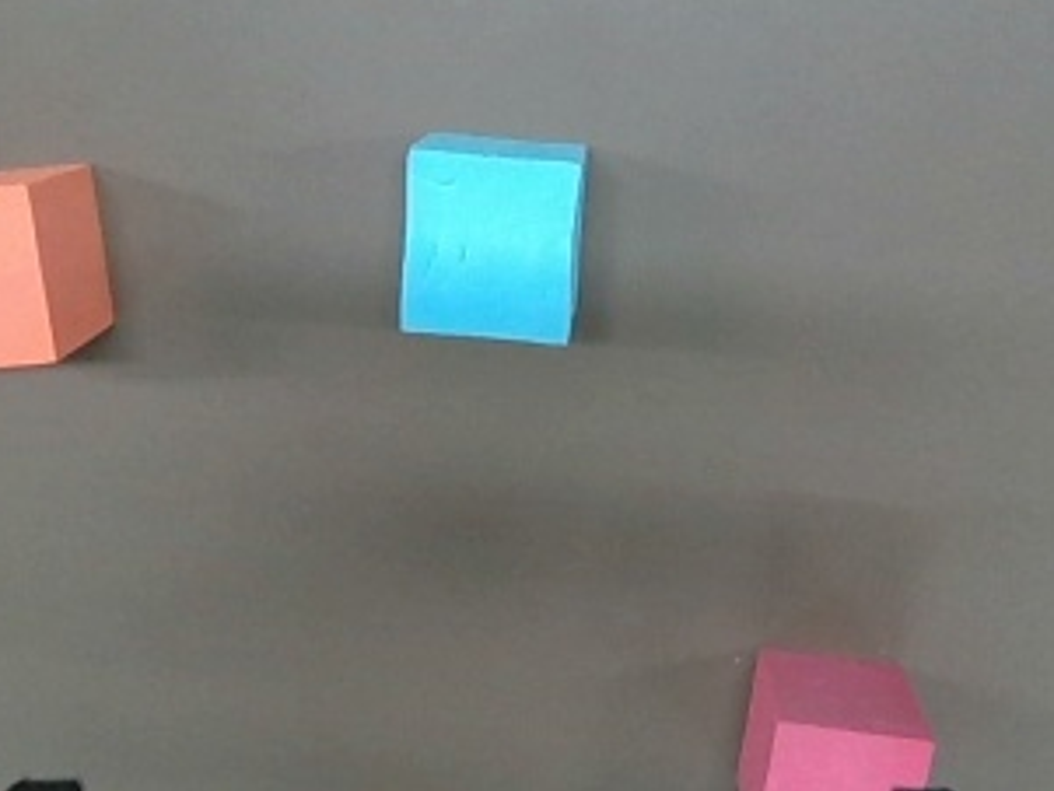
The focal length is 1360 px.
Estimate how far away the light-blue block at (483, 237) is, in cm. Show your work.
True size ≈ 5.6 cm
Opposite edges: (409, 232), (580, 245)
Size in the image = √((580 - 409)² + (245 - 232)²) = 171 px
Distance from the camera = focal length · true size / size in the image = 1360 · 5.6 / 171 = 44.5 cm
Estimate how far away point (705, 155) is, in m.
0.50
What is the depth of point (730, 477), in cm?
52.9
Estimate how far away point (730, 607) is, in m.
0.54
